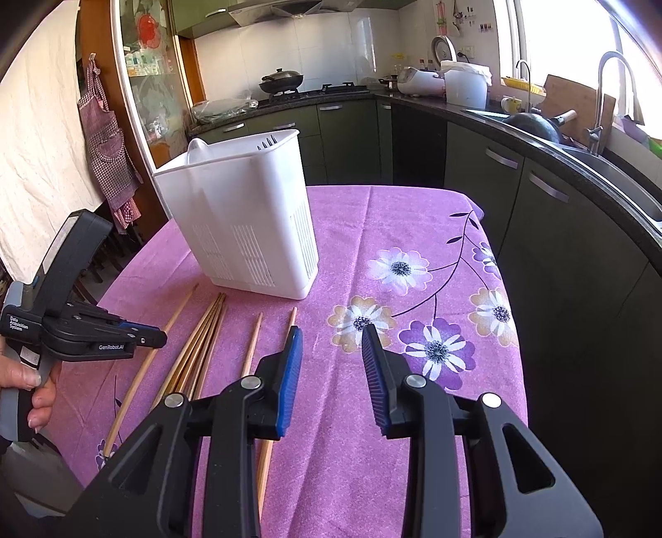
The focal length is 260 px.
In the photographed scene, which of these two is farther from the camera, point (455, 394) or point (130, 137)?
point (130, 137)

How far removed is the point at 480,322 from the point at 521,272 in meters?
0.53

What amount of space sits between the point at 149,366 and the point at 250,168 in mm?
233

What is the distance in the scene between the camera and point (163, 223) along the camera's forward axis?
1.19m

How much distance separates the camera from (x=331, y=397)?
0.18m

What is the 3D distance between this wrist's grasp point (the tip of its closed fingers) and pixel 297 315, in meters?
0.12

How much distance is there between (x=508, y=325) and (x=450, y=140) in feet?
2.71

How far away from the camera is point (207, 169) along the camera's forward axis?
0.17m

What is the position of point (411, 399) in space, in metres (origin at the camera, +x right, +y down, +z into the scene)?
(0.027, 0.041, 0.073)

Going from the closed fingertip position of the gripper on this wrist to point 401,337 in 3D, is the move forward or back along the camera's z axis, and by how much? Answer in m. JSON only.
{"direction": "forward", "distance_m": 0.086}

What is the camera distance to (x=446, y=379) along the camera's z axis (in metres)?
0.18

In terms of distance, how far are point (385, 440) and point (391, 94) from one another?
161.1 cm

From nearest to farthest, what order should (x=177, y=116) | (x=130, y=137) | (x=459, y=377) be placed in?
(x=459, y=377) → (x=130, y=137) → (x=177, y=116)

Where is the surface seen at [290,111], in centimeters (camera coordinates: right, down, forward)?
(-24.8, -103.9, 139.3)

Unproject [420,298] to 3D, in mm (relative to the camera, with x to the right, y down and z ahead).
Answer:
(92, 25, 243)

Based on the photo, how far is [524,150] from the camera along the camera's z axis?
426 millimetres

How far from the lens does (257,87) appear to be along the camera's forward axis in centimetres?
162.8

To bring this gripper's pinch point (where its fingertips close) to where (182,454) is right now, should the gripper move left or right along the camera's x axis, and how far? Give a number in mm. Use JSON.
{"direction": "left", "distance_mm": 43}

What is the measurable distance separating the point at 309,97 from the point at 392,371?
5.904 feet

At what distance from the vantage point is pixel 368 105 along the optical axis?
141.5 centimetres

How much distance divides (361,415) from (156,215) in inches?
57.66

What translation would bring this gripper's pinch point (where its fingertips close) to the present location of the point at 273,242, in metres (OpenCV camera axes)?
(-0.047, -0.062, 0.078)

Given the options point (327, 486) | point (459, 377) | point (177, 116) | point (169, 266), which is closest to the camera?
point (327, 486)

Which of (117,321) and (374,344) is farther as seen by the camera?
(117,321)

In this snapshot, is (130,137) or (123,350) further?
(130,137)

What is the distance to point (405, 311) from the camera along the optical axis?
9.21 inches

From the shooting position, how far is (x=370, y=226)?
344 millimetres
